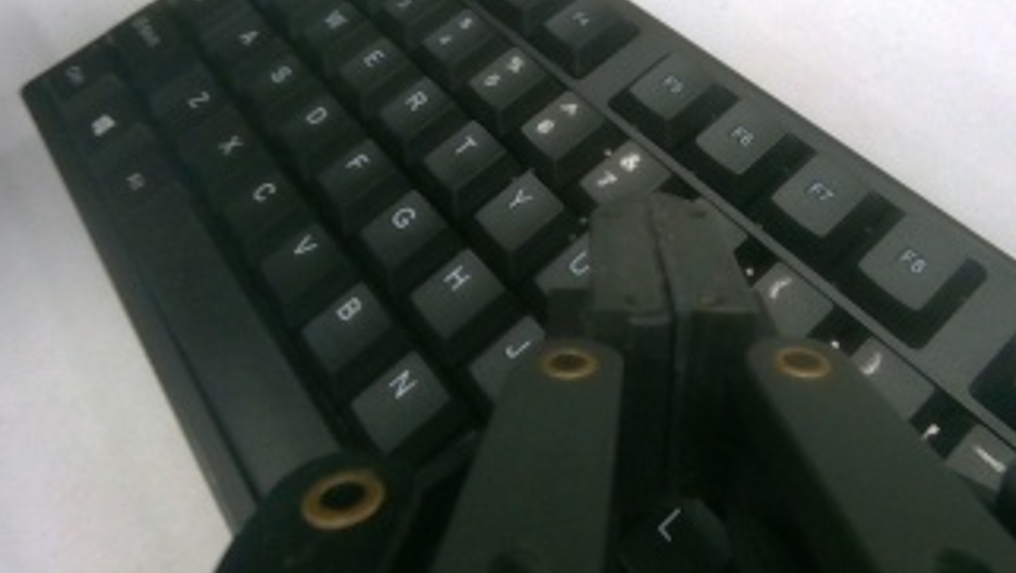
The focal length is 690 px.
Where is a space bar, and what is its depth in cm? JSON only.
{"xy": [257, 400], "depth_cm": 12.2}
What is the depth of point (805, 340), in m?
0.073
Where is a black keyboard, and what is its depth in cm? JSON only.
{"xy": [349, 131], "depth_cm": 14.7}
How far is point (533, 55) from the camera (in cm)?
15.2
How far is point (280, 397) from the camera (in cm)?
12.1
